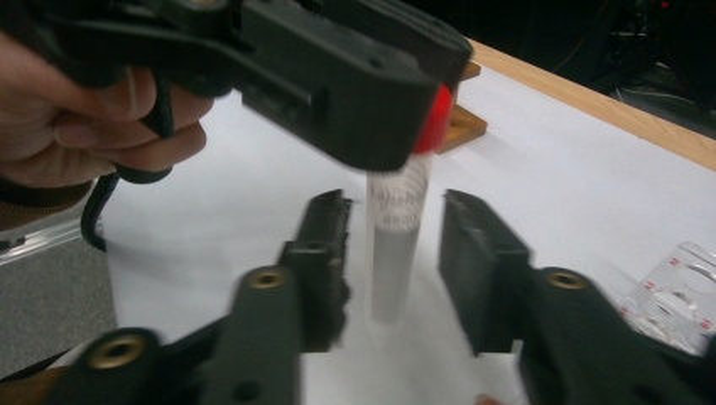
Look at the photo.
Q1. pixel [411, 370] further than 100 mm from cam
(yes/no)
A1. yes

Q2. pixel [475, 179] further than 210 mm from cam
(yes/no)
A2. yes

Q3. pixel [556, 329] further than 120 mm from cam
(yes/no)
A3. no

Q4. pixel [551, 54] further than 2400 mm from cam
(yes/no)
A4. no

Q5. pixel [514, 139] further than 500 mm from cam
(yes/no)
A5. no

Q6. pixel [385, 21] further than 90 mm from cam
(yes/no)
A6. no

